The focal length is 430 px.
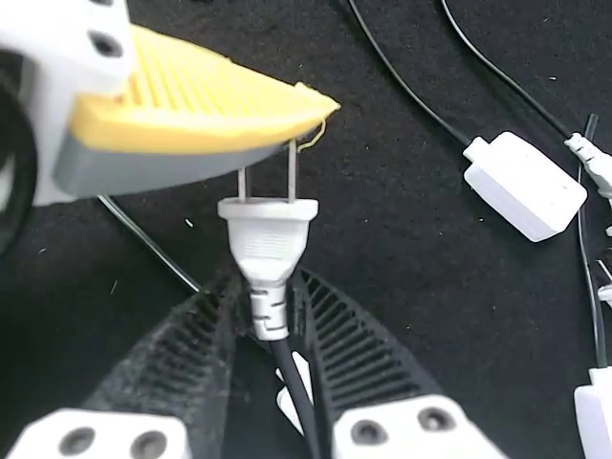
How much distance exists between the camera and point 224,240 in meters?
0.187

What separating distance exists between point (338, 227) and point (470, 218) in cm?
6.6

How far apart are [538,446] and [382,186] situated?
134mm

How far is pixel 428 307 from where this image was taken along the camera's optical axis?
0.196m

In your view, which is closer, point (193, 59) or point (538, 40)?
point (193, 59)

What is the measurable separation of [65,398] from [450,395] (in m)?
0.155

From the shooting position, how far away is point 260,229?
11.3 cm

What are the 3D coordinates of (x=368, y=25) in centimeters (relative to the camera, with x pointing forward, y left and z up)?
(22.4, -3.5, 10.2)

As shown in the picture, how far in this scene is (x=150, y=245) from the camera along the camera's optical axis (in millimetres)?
180

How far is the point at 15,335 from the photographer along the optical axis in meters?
0.165

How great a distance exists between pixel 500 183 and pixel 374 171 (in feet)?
0.186

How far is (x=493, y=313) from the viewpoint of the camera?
0.201 m

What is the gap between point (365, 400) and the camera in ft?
0.274

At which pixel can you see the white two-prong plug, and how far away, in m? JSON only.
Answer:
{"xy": [266, 225], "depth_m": 0.113}

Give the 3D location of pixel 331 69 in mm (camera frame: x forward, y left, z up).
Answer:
(214, -15, 76)

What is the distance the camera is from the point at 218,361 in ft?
0.308

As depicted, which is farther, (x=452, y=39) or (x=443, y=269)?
(x=452, y=39)

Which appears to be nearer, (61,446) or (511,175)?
(61,446)
